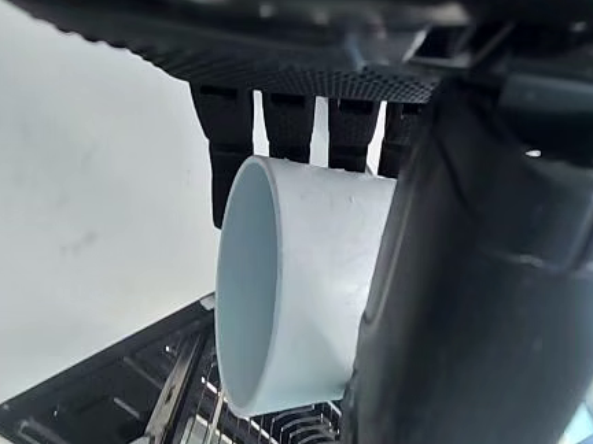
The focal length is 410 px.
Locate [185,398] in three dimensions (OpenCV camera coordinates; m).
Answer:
(-0.121, 0.198, 0.511)

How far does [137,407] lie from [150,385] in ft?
0.171

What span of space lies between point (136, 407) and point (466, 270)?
64.6 centimetres

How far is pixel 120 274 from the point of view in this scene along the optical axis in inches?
18.93

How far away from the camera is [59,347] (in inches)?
21.60

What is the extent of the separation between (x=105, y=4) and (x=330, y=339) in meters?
0.083

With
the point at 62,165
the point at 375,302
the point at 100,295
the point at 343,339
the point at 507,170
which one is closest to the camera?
the point at 507,170

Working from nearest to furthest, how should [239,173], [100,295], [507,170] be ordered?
[507,170], [239,173], [100,295]

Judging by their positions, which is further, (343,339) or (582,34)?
(343,339)

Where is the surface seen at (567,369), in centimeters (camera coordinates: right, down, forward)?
(3.6, 2.0, 5.2)

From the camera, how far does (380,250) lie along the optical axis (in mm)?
71

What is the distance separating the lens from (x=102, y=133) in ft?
1.285

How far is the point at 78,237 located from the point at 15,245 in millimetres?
65

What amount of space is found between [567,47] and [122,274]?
489 mm

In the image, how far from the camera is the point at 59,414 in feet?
2.043

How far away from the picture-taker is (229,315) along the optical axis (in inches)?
6.23

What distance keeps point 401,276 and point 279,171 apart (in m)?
0.062

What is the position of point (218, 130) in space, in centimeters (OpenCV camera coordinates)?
(-2.4, -2.9, 13.6)

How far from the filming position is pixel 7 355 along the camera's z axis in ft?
1.849

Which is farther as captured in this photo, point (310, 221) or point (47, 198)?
point (47, 198)

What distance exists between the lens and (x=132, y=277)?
0.481 metres

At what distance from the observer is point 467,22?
0.158 feet

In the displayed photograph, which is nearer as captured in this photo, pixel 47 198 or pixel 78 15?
pixel 78 15
